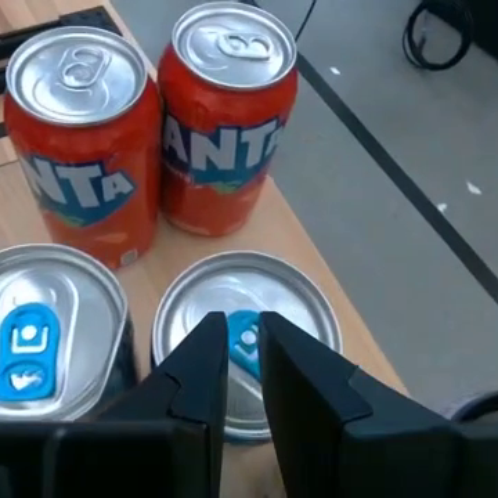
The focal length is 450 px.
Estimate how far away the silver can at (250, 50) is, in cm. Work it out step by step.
Actual size ≈ 5.5 cm
Edges: (174, 25), (293, 65)
Size in the image = √((293 − 174)² + (65 − 25)²) = 126 px
Distance from the camera = focal length × actual size / size in the image = 450 × 5.5 / 126 = 19.6 cm
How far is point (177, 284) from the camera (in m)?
0.129
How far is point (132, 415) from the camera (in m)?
0.060
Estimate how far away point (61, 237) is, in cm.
23.8
